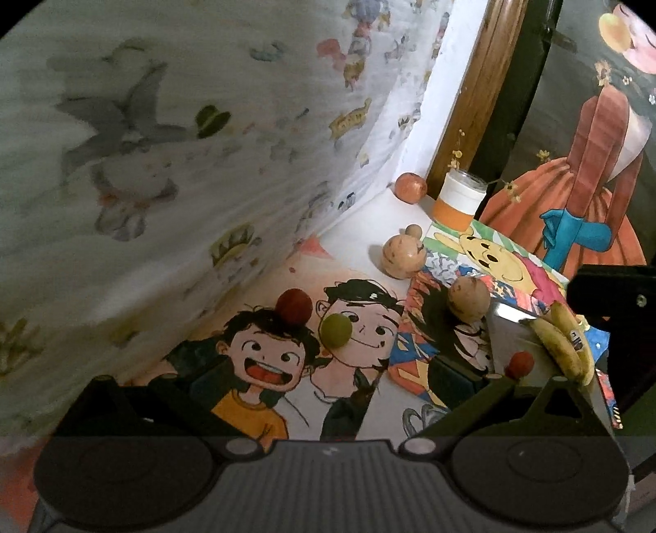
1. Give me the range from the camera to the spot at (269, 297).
Approx. 263 millimetres
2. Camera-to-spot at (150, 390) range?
Approx. 80 millimetres
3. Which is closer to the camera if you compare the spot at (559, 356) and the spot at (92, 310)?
The spot at (92, 310)
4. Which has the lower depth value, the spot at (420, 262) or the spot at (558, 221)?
The spot at (420, 262)
